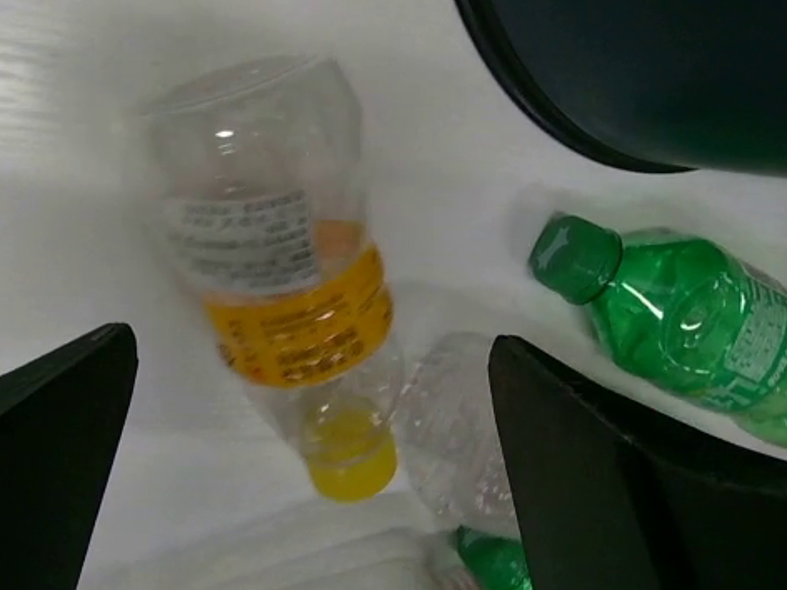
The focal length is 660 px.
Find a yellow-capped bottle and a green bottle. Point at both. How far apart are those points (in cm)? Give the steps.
Yellow-capped bottle: pixel (277, 284), depth ≈ 17.2 cm
Green bottle: pixel (711, 334), depth ≈ 24.5 cm
Gap in the image plane ≈ 15.8 cm
Depth gap = 24.5 - 17.2 = 7.3 cm
Straight-line distance = sqrt(gap in the image plane^2 + depth gap^2) = sqrt(15.8^2 + 7.3^2) = 17.4 cm
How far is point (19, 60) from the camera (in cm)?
18.8
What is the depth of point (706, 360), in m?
0.248
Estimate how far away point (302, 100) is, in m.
0.219
